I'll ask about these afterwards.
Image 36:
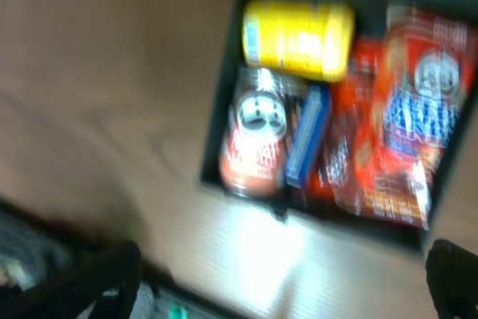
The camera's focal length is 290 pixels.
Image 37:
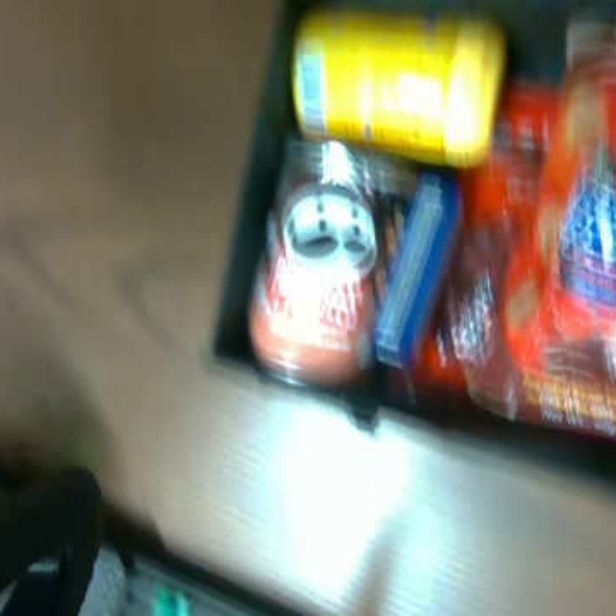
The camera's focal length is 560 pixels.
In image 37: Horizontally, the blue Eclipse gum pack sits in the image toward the right.
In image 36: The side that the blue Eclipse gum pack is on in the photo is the right.
